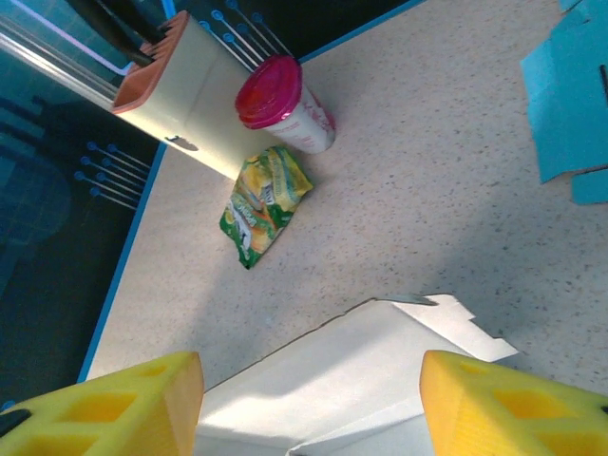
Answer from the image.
Query: Please report the distance between the lens and the knife block at (178, 99).
a. 24.5 inches b. 35.7 inches c. 16.8 inches d. 11.5 inches
Result: c
Query: Please report the distance between the lens and the paper box at (336, 393).
a. 4.5 inches b. 9.4 inches
Result: b
Query: Please report the distance between the lens and the snack packet at (271, 185).
a. 12.1 inches b. 26.3 inches c. 17.8 inches
Result: c
Query: The snack packet at (271, 185) length?
a. 5.7 inches b. 2.7 inches c. 12.4 inches d. 1.2 inches
Result: a
